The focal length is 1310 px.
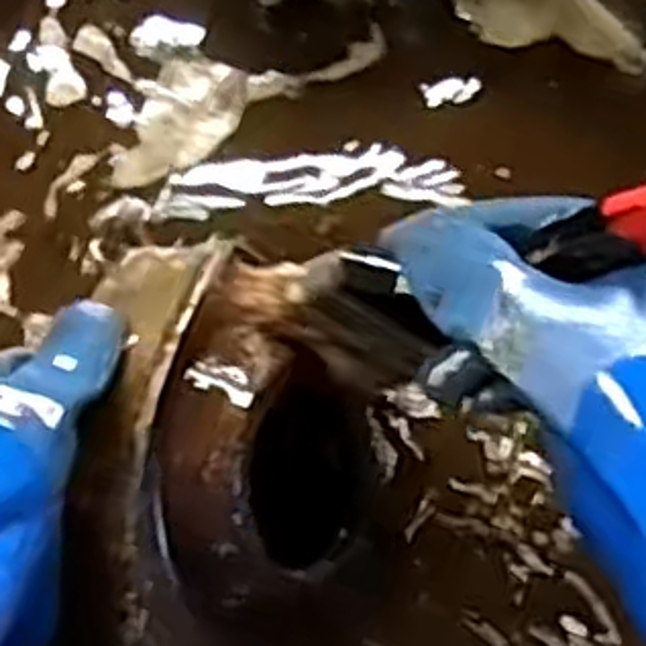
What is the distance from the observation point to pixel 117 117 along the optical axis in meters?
0.569

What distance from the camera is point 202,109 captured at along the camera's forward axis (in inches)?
22.56

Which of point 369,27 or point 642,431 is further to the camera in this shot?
point 369,27

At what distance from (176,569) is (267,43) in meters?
0.250

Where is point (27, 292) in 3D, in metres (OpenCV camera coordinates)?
(-0.123, -0.013, 0.548)

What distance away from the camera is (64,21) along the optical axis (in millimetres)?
589

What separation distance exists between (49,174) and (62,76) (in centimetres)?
4.6

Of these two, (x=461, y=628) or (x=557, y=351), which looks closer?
(x=557, y=351)

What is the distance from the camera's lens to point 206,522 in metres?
0.458

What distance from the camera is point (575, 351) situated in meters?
0.388

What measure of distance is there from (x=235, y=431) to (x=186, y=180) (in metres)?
0.144

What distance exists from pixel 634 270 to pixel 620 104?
18.9 cm

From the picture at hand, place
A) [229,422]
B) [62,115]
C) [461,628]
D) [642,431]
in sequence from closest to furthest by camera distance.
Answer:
[642,431] < [229,422] < [461,628] < [62,115]

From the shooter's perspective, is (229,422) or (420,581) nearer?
(229,422)

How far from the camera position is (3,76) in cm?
56.9

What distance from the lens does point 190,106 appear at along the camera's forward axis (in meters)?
0.574

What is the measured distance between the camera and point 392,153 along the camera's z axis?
568 millimetres

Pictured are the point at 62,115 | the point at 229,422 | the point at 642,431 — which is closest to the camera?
the point at 642,431

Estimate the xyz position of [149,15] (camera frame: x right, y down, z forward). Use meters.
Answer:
(-0.079, -0.140, 0.592)

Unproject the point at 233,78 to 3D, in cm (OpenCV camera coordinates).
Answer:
(-4.0, -10.9, 57.9)

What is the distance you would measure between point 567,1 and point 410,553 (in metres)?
0.254

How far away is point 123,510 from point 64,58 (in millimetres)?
230

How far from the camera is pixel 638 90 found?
0.572m
